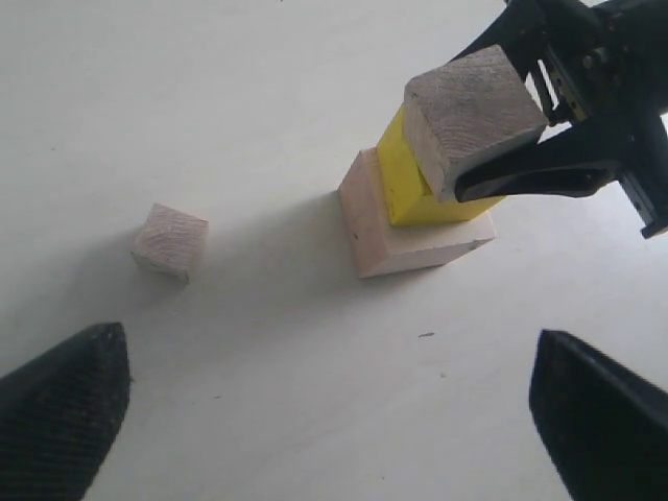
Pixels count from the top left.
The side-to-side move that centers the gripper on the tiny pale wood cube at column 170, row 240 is 4.3 in to the left.
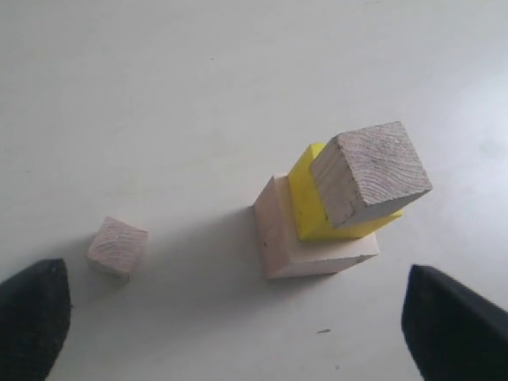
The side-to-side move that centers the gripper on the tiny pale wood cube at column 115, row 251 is 4.1 in to the left.
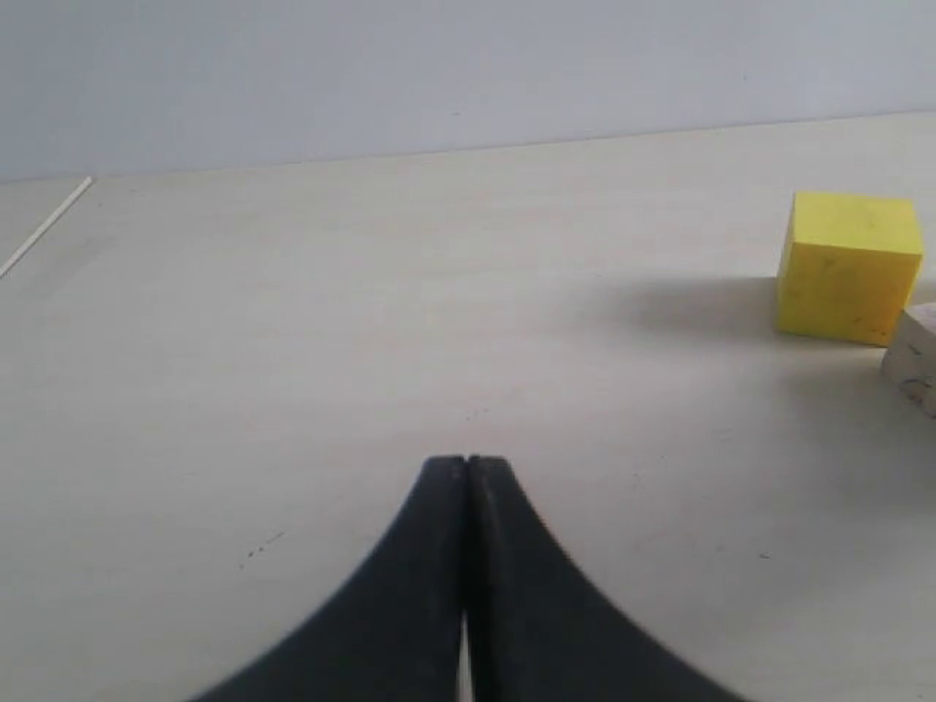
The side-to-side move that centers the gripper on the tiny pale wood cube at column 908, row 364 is 8.5 in to the right.
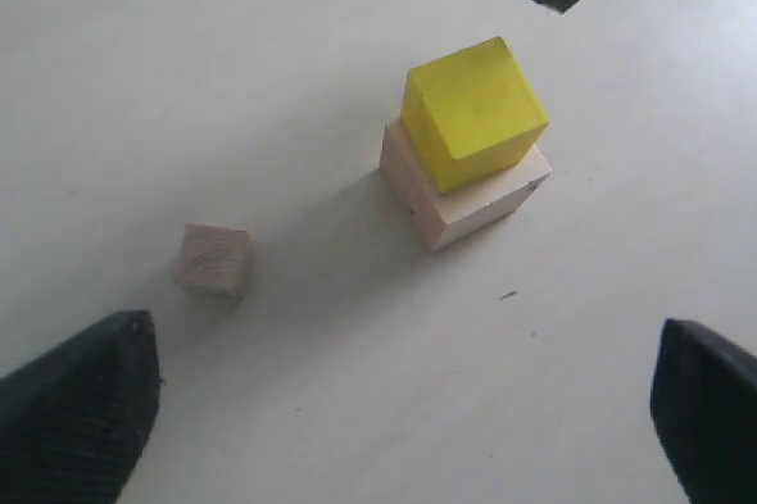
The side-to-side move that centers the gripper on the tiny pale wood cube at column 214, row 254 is 4.9 in to the left.
